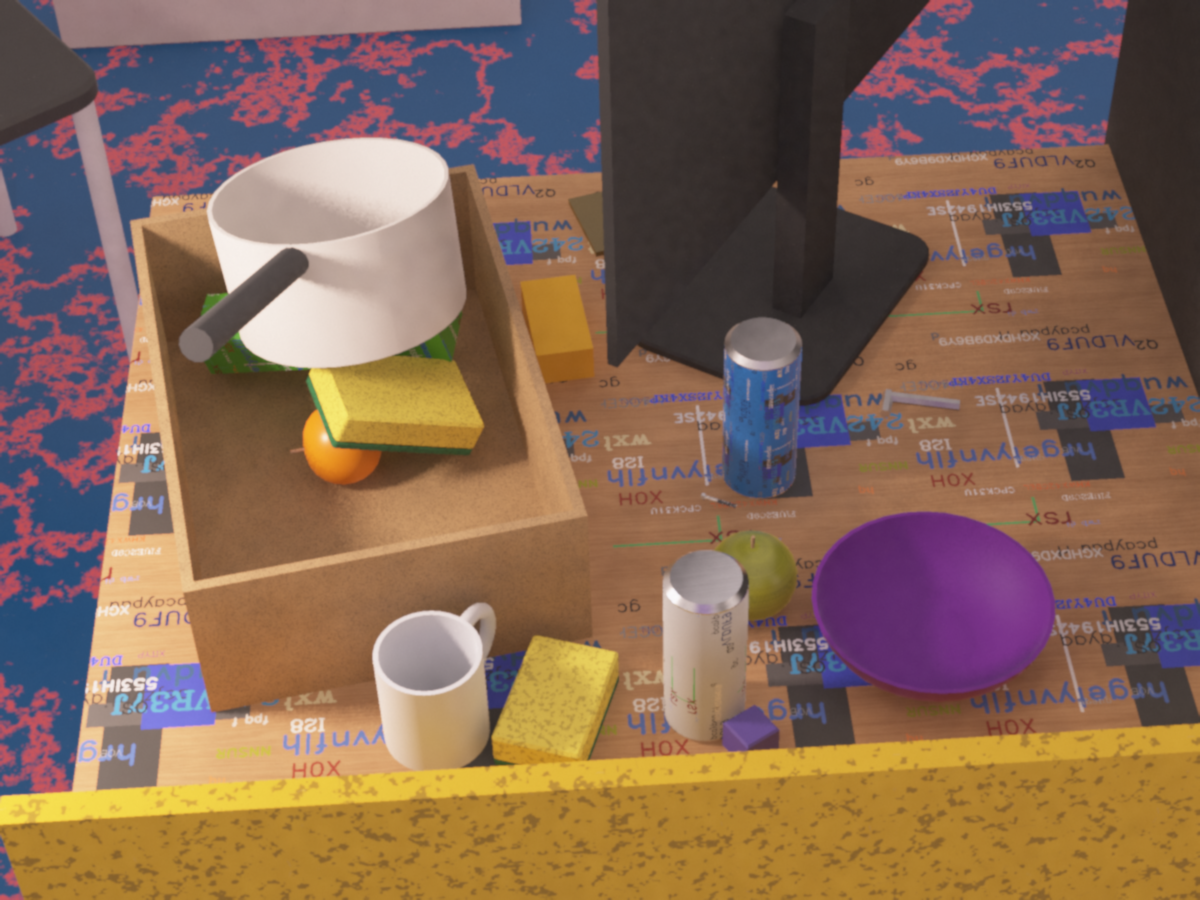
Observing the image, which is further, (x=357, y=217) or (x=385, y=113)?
(x=385, y=113)

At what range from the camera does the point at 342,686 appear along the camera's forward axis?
150.6cm

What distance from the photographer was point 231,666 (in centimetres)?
146.6

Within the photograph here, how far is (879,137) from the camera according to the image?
3250mm

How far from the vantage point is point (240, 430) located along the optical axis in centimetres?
167.9

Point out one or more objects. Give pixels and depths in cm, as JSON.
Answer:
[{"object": "sponge", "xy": [556, 704], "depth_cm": 145.3}, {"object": "bowl", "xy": [933, 605], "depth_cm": 153.8}]

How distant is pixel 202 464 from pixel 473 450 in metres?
0.20

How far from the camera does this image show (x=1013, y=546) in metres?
1.52

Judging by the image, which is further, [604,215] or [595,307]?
[595,307]

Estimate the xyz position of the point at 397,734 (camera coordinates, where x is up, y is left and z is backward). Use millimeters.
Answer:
(-182, 129, -1437)

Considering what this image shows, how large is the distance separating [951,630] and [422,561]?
1.195 ft

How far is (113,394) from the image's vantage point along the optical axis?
290.5cm

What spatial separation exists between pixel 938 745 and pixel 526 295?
0.57 meters

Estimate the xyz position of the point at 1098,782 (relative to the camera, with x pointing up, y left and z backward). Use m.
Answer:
(-0.196, -0.294, -1.327)

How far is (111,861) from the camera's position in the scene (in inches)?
52.24

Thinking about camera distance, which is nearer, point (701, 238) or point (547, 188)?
point (701, 238)

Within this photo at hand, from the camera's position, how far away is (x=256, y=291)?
1.43 m

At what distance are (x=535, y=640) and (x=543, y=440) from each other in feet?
0.46
